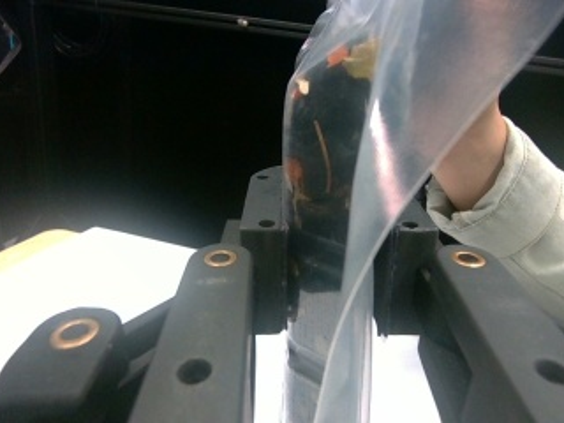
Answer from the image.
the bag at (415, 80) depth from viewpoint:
0.07 meters
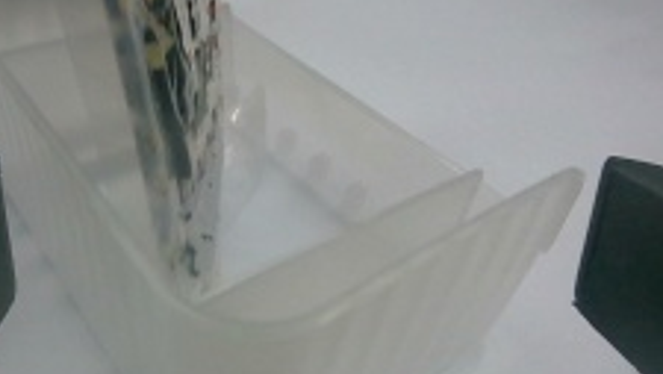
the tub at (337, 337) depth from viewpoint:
0.15 meters
